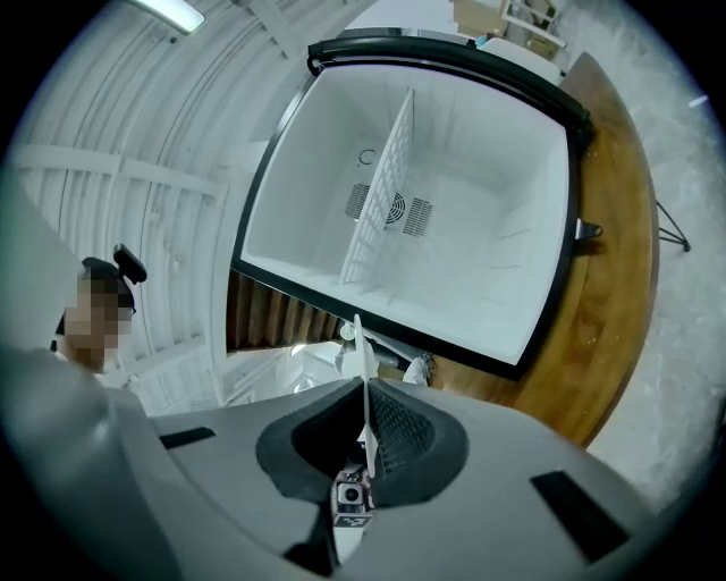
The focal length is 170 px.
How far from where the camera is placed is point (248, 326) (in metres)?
2.673

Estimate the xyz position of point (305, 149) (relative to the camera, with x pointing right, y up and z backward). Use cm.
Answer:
(-11.6, 30.3, -28.2)

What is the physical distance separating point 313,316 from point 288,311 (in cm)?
53.9

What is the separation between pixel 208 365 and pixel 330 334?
2.524 m

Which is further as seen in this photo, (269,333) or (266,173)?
(269,333)

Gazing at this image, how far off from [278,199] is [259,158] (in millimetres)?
1880

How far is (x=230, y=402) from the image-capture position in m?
2.479

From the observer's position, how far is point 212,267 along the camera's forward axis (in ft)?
5.578

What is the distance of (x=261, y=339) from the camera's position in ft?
9.454

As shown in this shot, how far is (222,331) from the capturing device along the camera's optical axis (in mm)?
2115

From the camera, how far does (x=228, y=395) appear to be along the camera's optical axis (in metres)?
2.469

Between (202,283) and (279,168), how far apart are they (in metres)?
2.370

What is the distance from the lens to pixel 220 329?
2065mm

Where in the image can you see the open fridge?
(487, 158)

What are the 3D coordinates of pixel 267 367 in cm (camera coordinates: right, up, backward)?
(-216.2, -161.6, -346.6)

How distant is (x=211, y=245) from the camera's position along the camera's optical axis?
1593 millimetres
